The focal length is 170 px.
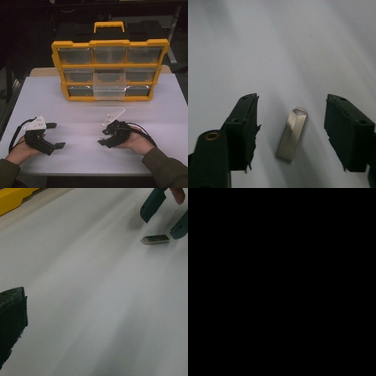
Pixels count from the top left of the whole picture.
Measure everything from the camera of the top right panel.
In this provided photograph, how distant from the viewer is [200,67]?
0.152 meters

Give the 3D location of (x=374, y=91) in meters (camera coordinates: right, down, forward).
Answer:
(0.072, -0.002, 0.135)

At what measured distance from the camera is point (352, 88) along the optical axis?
0.450 feet

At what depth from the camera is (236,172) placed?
0.117 m

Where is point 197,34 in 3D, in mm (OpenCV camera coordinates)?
(-86, -60, 167)

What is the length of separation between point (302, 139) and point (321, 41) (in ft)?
0.293

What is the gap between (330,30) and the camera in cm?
16.1

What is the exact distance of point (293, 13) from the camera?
171 mm

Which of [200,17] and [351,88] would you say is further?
[200,17]

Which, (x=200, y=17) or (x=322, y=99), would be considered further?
(x=200, y=17)

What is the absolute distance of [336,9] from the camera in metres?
0.171

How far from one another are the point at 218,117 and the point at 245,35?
0.271 feet

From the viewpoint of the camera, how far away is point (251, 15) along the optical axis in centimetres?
17.3

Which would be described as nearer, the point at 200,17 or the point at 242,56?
the point at 242,56

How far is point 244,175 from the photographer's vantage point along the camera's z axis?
0.379ft

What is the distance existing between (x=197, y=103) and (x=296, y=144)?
0.087m

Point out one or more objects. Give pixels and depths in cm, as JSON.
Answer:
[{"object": "table", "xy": [207, 59], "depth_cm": 15.5}, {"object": "stick", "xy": [291, 135], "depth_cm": 12.3}]

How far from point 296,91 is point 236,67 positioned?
5.7cm
